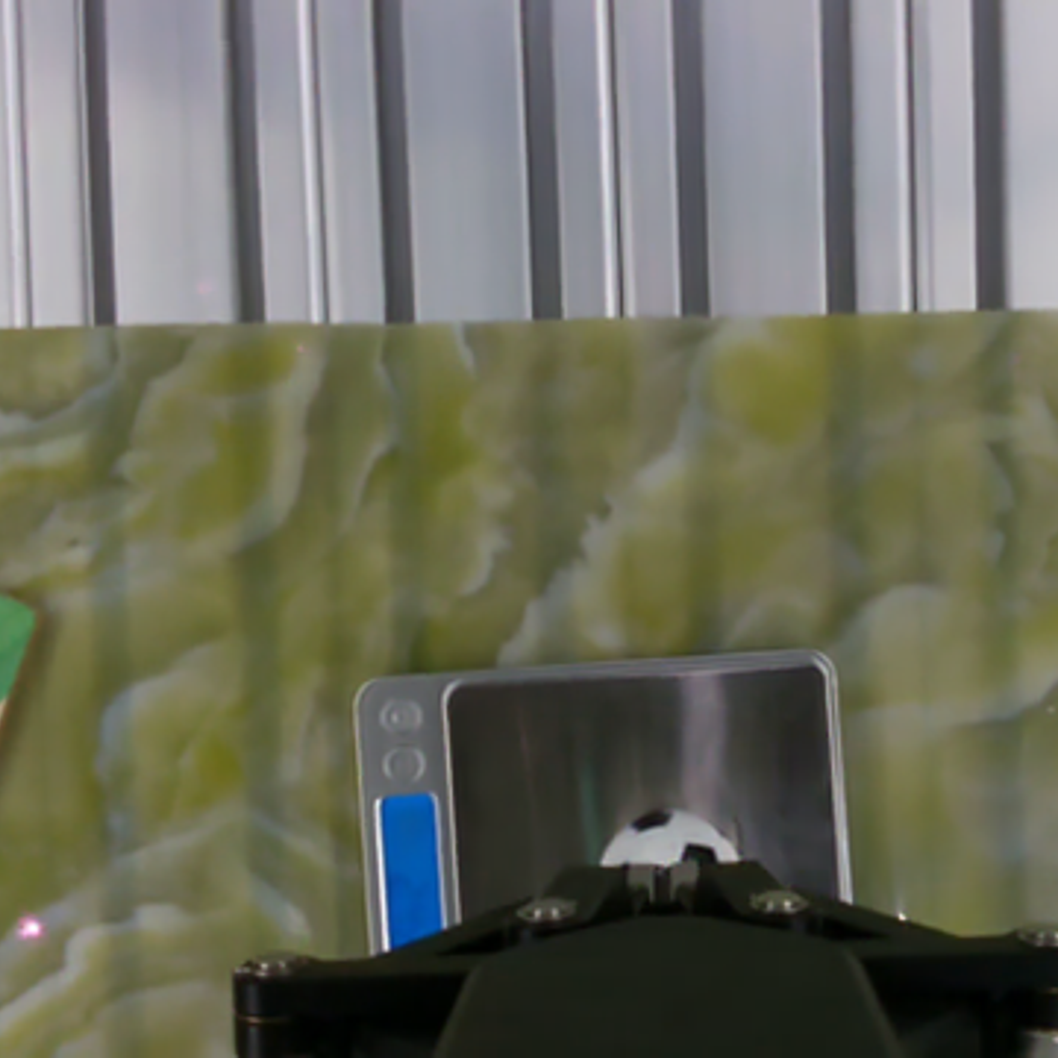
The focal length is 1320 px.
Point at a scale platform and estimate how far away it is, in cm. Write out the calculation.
Position in the image: (565, 765)
Opposite edges: (364, 816), (841, 779)
Apparent size = sqrt((841 - 364)^2 + (816 - 779)^2) = 478 px
True size ≈ 12.9 cm
Distance from the camera = focal length * true size / apparent size = 1320 * 12.9 / 478 = 35.6 cm
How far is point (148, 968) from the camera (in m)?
0.370
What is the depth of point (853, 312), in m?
0.366
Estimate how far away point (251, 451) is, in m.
0.367
